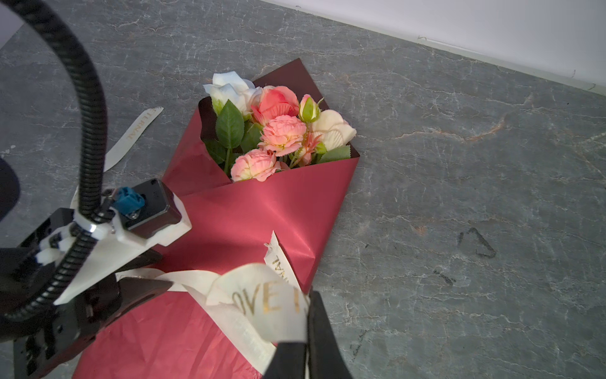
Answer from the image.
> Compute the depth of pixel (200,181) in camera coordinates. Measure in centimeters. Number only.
27.3
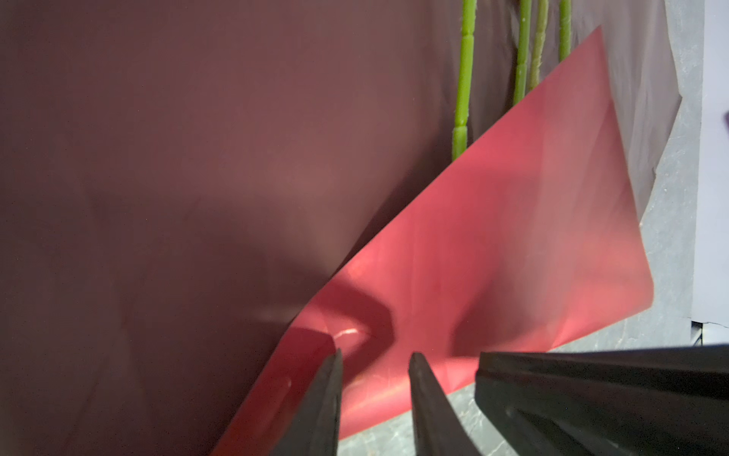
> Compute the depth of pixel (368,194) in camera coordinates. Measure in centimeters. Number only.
10.3
